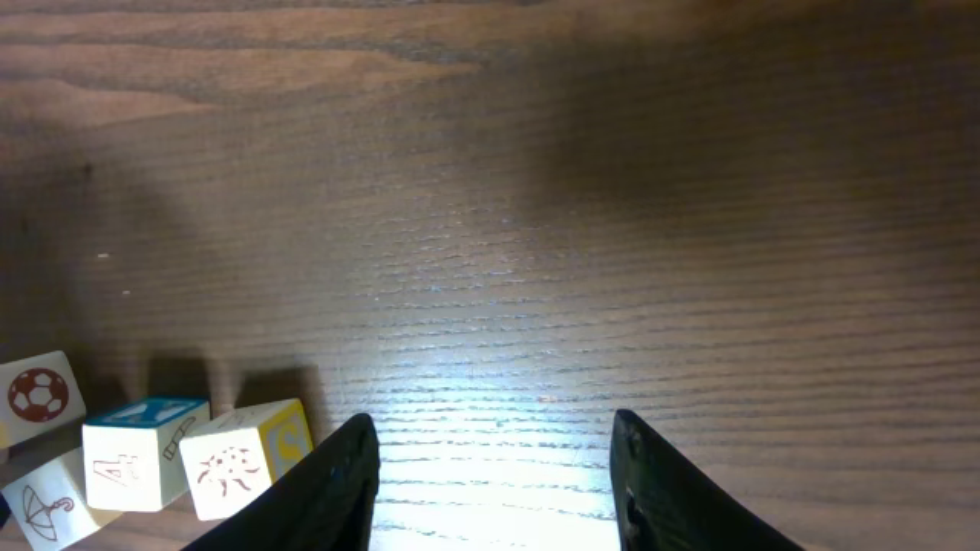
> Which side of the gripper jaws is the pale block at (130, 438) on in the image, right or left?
Left
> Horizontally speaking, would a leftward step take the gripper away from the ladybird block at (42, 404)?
No
